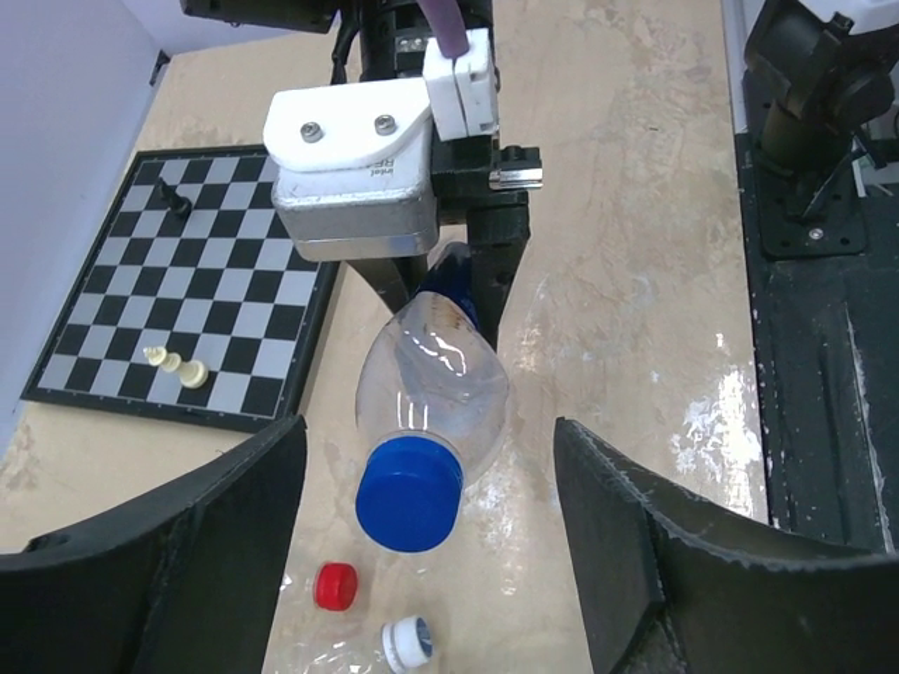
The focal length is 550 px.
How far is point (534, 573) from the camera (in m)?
0.385
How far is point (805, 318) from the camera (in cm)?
40.1
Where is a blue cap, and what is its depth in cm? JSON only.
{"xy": [410, 487], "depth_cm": 14.2}
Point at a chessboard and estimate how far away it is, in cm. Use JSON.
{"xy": [214, 287], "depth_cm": 53.9}
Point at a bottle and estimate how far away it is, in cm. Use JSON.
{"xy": [431, 393], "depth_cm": 18.4}
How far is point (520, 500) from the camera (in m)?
0.407
